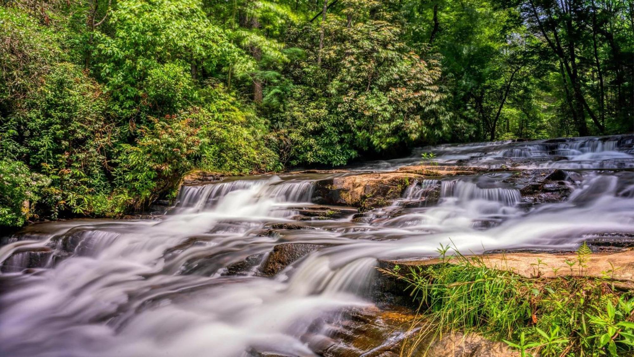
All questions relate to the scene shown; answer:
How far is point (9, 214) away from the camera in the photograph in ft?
20.8

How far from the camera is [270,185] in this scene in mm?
8711

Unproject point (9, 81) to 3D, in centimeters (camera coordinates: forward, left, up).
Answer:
(776, 673, 213)

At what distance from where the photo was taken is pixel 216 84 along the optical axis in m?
13.7

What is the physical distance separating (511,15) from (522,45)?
441 centimetres

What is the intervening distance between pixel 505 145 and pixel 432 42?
8.62 meters

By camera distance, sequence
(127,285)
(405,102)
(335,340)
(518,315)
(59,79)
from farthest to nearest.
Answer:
1. (405,102)
2. (59,79)
3. (127,285)
4. (335,340)
5. (518,315)

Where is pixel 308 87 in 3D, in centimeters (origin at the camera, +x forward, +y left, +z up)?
(1495, 34, 384)

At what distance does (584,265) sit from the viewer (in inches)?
98.4

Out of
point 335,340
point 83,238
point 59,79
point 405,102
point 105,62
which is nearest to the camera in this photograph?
point 335,340

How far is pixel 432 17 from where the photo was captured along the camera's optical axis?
19.0m

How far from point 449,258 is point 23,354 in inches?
164

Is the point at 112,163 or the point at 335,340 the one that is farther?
the point at 112,163

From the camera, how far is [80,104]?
8672 millimetres

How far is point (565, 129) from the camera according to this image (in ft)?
76.9

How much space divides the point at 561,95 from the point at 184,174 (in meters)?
20.7

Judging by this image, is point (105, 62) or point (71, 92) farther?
point (105, 62)

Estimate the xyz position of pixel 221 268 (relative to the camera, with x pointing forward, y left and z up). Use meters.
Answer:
(4.73, 1.27, -1.20)

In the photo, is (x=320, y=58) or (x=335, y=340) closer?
(x=335, y=340)

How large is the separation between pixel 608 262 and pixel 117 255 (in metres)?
6.42

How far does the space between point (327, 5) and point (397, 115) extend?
342 inches

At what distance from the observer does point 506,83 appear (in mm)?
19984

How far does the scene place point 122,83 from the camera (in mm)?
9781
